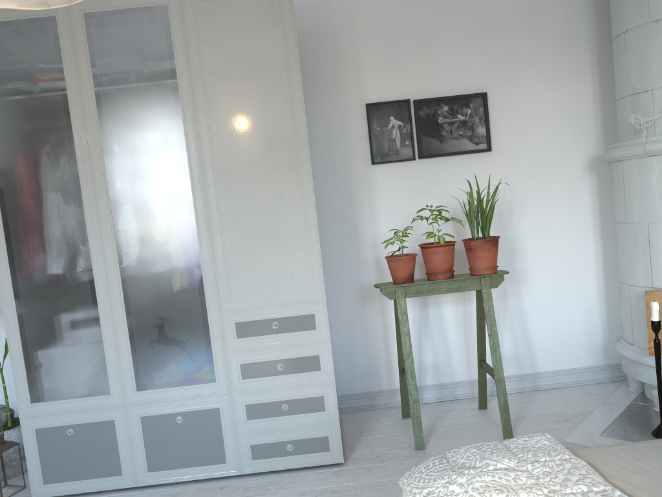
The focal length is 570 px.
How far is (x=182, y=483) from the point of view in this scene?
2.64 m

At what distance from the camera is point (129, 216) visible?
500 centimetres

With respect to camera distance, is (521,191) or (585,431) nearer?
(585,431)

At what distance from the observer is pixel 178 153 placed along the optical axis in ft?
16.5

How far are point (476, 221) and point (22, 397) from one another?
2269mm

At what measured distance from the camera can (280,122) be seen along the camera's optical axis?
251 cm

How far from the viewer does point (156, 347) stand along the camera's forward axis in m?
5.02

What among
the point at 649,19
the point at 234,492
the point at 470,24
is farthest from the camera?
the point at 470,24

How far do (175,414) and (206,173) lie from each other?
1095mm

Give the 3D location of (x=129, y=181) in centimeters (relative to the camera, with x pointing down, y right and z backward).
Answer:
(-68, -178, -507)

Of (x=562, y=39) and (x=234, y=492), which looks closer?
(x=234, y=492)

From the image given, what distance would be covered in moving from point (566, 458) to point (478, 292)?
1.75 meters

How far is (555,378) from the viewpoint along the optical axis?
3371mm

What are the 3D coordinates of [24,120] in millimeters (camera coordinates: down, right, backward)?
(-1315, -2912, -5453)

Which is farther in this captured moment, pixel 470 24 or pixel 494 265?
pixel 470 24

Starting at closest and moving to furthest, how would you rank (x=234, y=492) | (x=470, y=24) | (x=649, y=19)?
(x=234, y=492)
(x=649, y=19)
(x=470, y=24)

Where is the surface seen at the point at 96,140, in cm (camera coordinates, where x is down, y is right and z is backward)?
(-51, -102, -249)

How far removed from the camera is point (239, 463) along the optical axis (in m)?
2.62

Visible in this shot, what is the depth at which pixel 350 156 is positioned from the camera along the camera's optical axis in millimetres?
3261

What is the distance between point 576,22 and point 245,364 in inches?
103

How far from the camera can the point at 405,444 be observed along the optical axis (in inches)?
110

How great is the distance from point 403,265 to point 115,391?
1457mm

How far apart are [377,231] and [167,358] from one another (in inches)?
95.3
